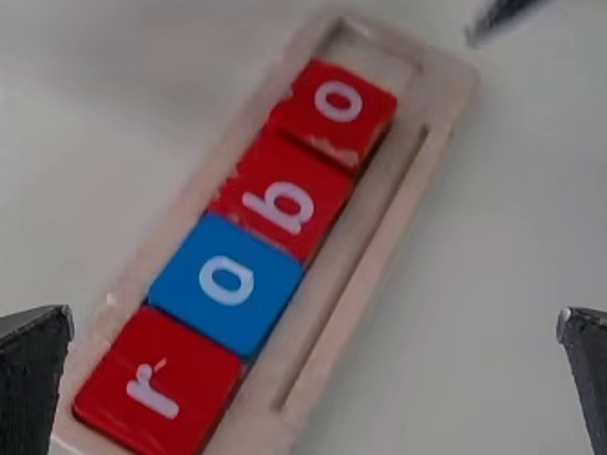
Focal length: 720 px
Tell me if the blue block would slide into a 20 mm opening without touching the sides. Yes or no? No.
